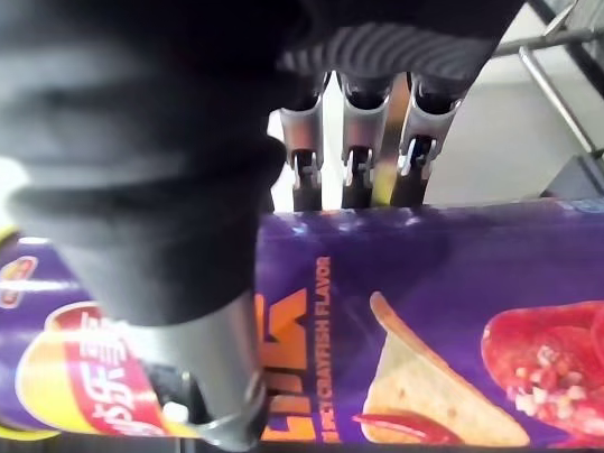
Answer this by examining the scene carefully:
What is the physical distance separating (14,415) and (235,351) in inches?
3.59

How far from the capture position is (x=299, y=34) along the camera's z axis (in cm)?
5.1

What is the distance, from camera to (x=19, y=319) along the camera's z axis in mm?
100

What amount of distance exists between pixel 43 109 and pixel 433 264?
0.09 m

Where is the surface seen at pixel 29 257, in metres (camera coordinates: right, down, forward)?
(-0.085, 0.010, 0.108)

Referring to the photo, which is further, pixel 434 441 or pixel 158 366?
pixel 434 441

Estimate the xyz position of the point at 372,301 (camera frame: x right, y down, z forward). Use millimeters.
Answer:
(19, 20, 89)

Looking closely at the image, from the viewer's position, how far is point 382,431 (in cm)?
8.9

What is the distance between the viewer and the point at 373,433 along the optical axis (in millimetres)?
90

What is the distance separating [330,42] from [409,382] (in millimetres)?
81

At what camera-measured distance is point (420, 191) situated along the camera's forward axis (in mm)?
142

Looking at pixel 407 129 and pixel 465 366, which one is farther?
pixel 407 129

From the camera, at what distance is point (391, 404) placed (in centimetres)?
8.7

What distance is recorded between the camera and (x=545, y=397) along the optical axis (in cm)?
8.0

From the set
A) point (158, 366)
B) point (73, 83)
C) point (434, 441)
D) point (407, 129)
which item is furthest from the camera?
point (407, 129)

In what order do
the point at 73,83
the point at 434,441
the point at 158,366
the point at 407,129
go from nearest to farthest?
the point at 73,83, the point at 158,366, the point at 434,441, the point at 407,129

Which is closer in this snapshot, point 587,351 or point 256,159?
point 256,159

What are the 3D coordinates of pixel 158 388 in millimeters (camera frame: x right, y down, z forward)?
(-29, 33, 70)

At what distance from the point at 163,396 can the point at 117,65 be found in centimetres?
6.2

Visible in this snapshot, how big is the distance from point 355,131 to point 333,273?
0.203 feet

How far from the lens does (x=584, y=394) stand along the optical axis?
0.254 ft

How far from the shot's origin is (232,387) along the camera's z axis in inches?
2.80
